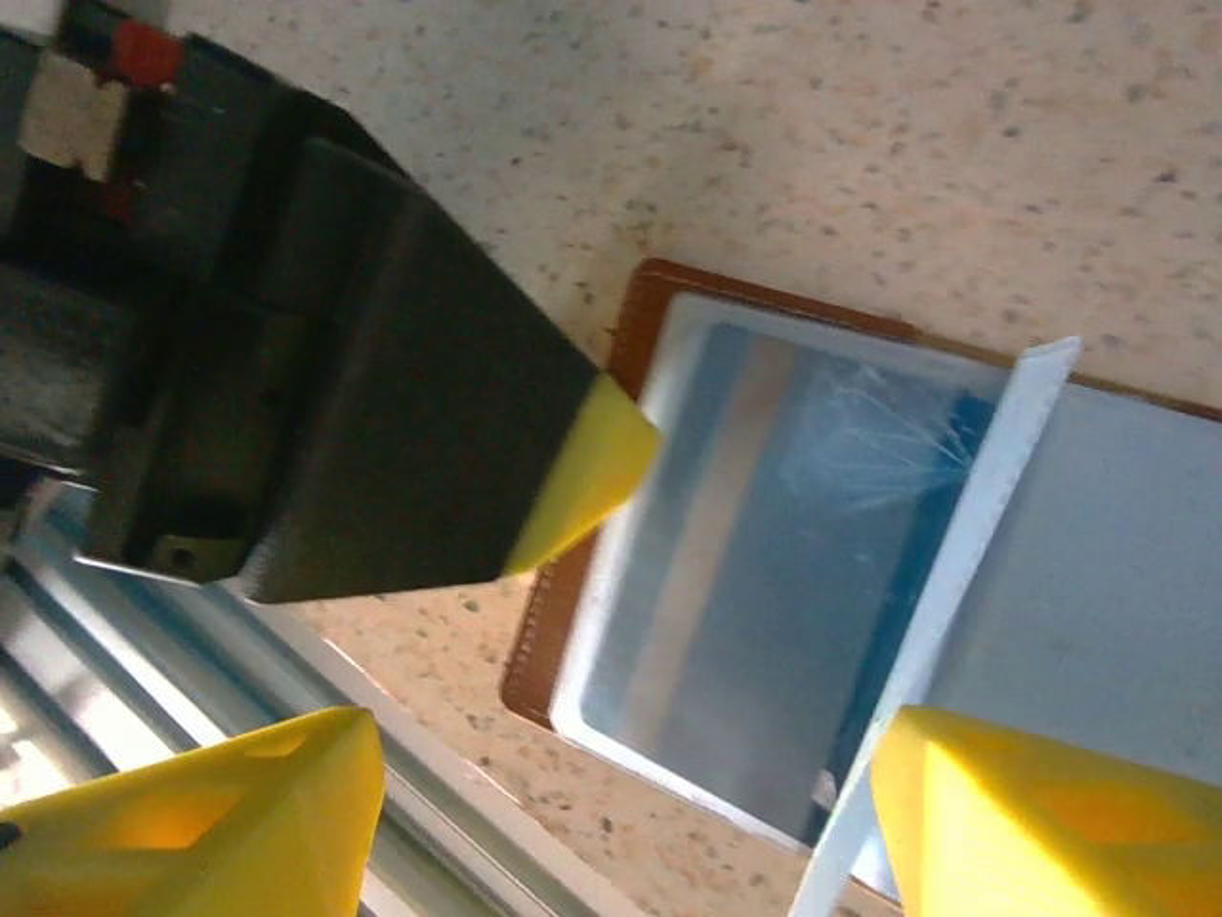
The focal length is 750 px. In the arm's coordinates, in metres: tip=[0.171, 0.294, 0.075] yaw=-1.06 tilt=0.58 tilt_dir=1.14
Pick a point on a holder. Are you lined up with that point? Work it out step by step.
Holder: at (575, 633)
Going straight down, the gripper lands at: (731, 639)
Error right in the image ≈ -0.036 m
Error up in the image ≈ -0.003 m
Image right, in the arm's axes = (cos(yaw), sin(yaw)) = (cos(-1.06), sin(-1.06)) = (0.489, -0.872)
Image up, in the arm's axes = (-sin(yaw), cos(yaw)) = (0.872, 0.489)
Move = error right · image right + error up · image up = -0.036 · (0.489, -0.872) + (-0.003) · (0.872, 0.489) = (-0.020, 0.030) m
Target = tip + move = (0.171, 0.294) + (-0.020, 0.030) = (0.151, 0.324) m
Length of the move = √((-0.020)² + 0.030²) = 0.036 m
Lined up (within 0.02 m)? 0.036 ≥ 0.02, so no
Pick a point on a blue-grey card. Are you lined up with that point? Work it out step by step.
Blue-grey card: at (783, 575)
Going straight down, the gripper lands at: (731, 639)
Error right in the image ≈ 0.011 m
Error up in the image ≈ 0.013 m
Image right, in the arm's axes = (cos(yaw), sin(yaw)) = (cos(-1.06), sin(-1.06)) = (0.489, -0.872)
Image up, in the arm's axes = (-sin(yaw), cos(yaw)) = (0.872, 0.489)
Move = error right · image right + error up · image up = 0.011 · (0.489, -0.872) + 0.013 · (0.872, 0.489) = (0.017, -0.003) m
Target = tip + move = (0.171, 0.294) + (0.017, -0.003) = (0.188, 0.291) m
Length of the move = √(0.017² + (-0.003)²) = 0.017 m
Lined up (within 0.02 m)? 0.017 < 0.02, so yes
